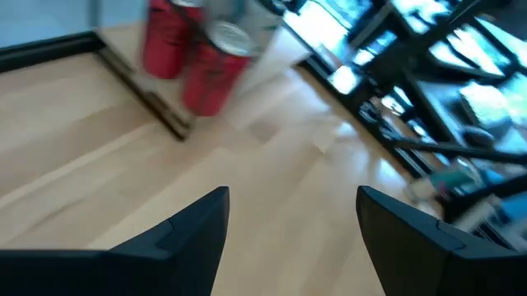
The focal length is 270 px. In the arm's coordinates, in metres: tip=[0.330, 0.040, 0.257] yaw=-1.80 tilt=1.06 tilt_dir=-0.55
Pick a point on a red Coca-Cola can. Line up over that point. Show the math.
Red Coca-Cola can: pixel (169, 36)
Where the gripper would land: (159, 287)
Gap right in the image: about -0.072 m (as if seen from straight overhead; perspective puts the point's pixel right of the landing spot)
Gap up in the image: about 0.252 m
Image right, in the arm's axes = (cos(yaw), sin(yaw)) = (cos(-1.80), sin(-1.80)) = (-0.227, -0.974)
Image up, in the arm's axes = (-sin(yaw), cos(yaw)) = (0.974, -0.227)
Move = gap right * image right + gap up * image up = -0.072 * (-0.227, -0.974) + 0.252 * (0.974, -0.227) = (0.262, 0.013) m
New position = tip + move = (0.330, 0.040) + (0.262, 0.013) = (0.592, 0.053) m
Length of the move = sqrt(0.262^2 + 0.013^2) = 0.262 m
Lined up already (within 0.02 m)? 0.262 >= 0.02, so no
